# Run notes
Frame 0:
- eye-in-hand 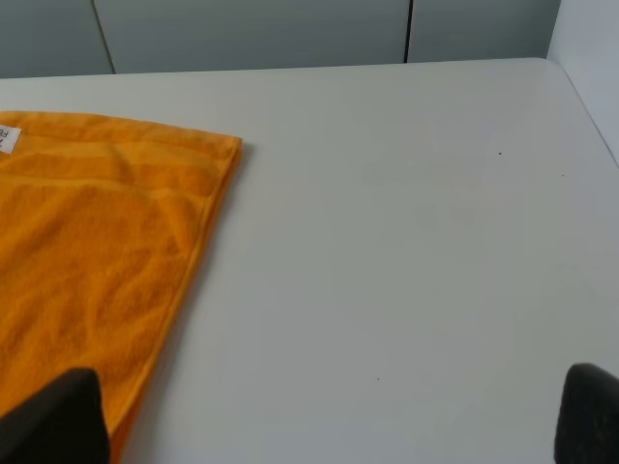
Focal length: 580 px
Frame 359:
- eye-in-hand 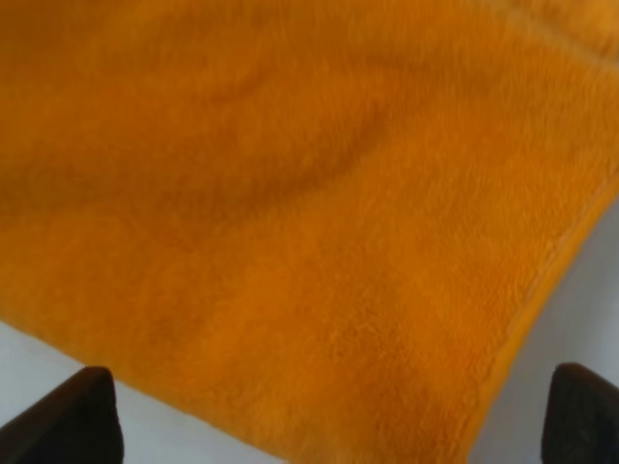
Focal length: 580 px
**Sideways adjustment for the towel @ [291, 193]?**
left: 0.9 cm

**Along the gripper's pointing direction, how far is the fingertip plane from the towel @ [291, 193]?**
8.2 cm

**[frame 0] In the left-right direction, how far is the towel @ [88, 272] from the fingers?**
left: 17.3 cm

